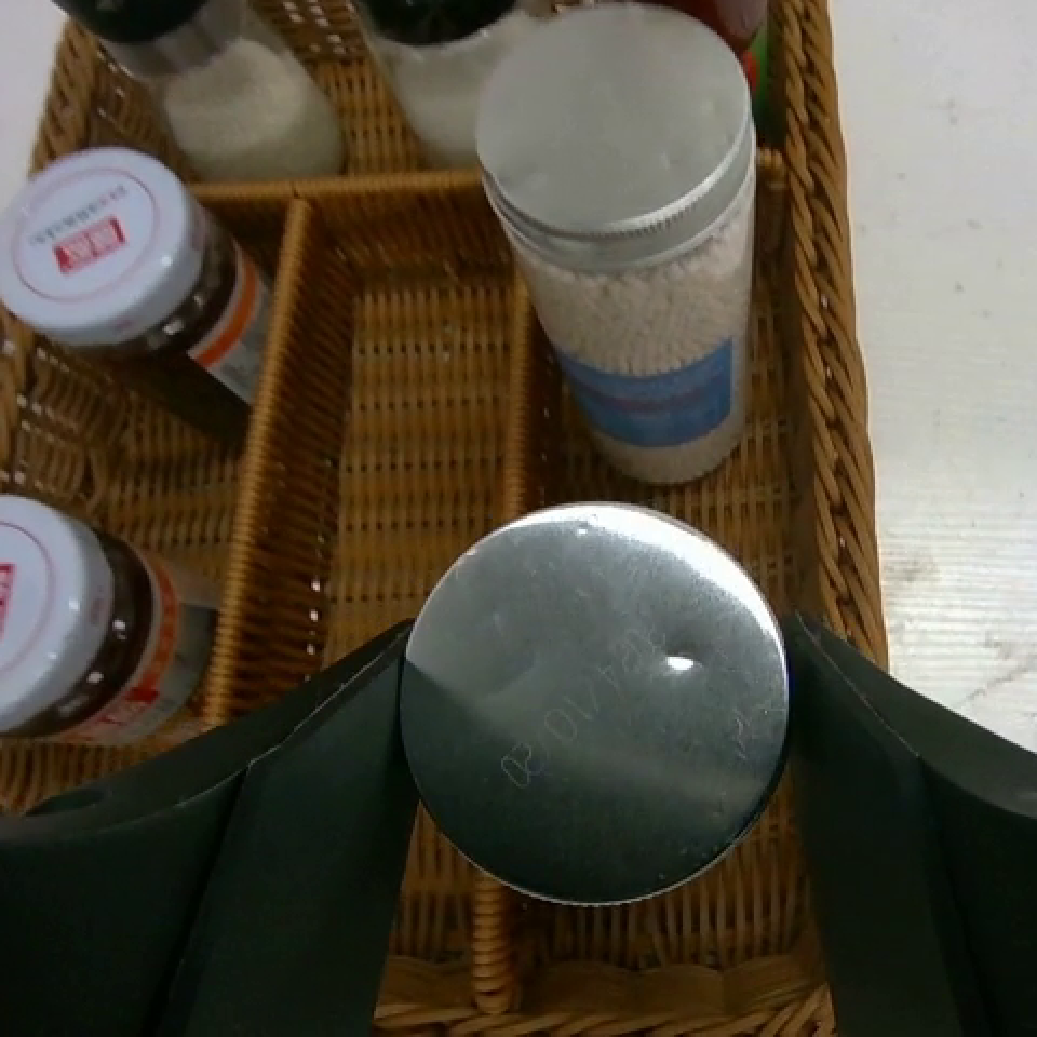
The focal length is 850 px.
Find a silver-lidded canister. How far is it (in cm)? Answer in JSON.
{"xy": [614, 117], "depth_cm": 17.0}
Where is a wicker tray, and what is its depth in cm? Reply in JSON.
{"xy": [411, 420], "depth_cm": 32.4}
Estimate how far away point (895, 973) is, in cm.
8.5
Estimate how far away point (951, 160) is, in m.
0.343
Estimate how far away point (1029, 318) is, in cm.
32.0
